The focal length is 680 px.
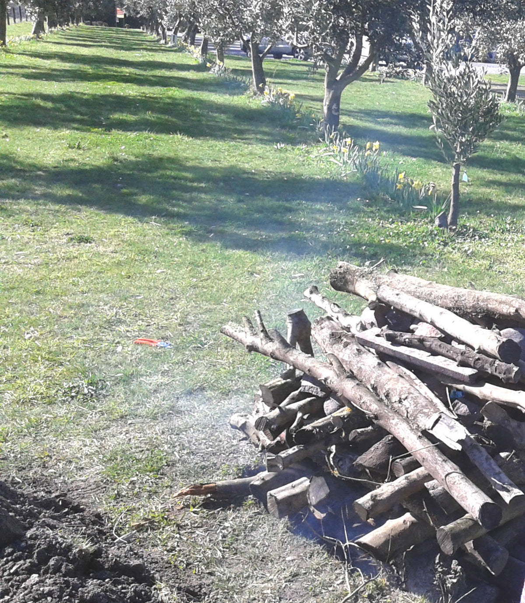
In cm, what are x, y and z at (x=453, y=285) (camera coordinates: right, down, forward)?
(220, -18, 780)

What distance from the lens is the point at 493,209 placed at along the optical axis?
1116cm

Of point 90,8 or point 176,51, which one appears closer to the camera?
point 176,51

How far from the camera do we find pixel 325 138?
570 inches

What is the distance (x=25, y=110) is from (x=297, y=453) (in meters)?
14.9

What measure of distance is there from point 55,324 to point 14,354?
718 mm

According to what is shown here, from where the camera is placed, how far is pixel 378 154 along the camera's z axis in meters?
14.2

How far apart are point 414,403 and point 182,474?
1.60 metres

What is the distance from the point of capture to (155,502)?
12.9ft

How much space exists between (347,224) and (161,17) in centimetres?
3981

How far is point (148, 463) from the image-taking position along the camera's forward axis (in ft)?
14.1

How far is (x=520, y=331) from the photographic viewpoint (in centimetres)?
408

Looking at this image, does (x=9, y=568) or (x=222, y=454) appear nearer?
(x=9, y=568)

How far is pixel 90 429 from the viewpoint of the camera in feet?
15.2

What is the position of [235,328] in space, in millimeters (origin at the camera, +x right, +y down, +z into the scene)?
(-211, 211, 5238)

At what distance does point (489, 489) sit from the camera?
3.25m

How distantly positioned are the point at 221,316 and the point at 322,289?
1318 mm

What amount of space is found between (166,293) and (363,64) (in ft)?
30.3

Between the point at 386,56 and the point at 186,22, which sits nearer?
the point at 386,56

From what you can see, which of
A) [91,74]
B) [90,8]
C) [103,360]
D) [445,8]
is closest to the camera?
[103,360]

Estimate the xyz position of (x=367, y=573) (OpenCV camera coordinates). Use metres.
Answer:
(0.53, 1.36, 3.40)

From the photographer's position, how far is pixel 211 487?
3916 millimetres

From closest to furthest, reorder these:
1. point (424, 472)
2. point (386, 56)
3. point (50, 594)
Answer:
1. point (50, 594)
2. point (424, 472)
3. point (386, 56)
